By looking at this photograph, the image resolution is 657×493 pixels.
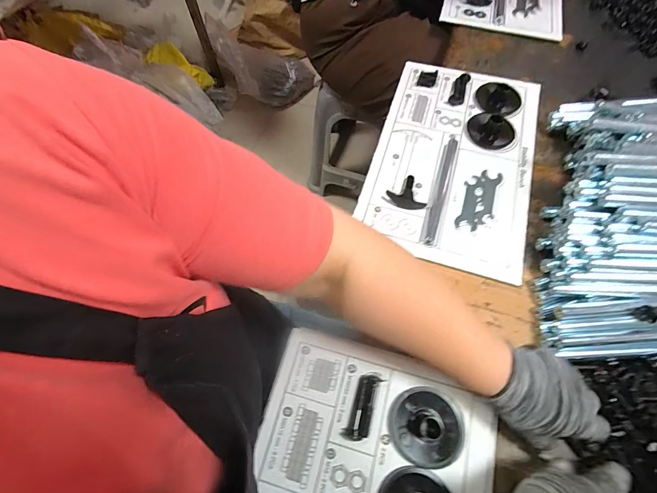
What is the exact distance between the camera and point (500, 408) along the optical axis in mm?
301

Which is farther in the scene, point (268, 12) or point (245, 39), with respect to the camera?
point (245, 39)

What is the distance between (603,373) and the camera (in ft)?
1.16

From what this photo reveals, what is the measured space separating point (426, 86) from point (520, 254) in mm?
329

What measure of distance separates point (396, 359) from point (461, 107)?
0.42m

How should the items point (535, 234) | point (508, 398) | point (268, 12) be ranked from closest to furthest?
point (508, 398), point (535, 234), point (268, 12)

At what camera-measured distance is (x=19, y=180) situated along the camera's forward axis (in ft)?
0.43

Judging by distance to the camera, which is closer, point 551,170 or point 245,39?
point 551,170

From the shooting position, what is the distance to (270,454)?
1.094 feet

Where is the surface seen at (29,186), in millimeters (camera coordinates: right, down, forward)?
(-118, -24, 131)

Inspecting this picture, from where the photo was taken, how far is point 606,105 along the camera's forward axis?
0.44 metres

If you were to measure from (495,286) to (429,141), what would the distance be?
0.24 meters

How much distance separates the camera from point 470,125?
528 mm

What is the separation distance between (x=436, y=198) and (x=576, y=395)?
27.3 cm

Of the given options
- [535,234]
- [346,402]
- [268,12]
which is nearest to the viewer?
[346,402]

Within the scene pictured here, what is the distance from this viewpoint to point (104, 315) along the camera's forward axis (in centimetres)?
16.1

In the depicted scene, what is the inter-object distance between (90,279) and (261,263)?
9.3 cm

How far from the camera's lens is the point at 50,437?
0.14 meters

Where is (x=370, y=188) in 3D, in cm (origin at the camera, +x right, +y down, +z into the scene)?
(6.0, -8.2, 47.2)

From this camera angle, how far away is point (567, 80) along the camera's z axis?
0.59 meters

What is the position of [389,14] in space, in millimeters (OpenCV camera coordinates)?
(132, -499, 716)

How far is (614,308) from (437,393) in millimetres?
219

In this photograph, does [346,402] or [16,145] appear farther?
[346,402]
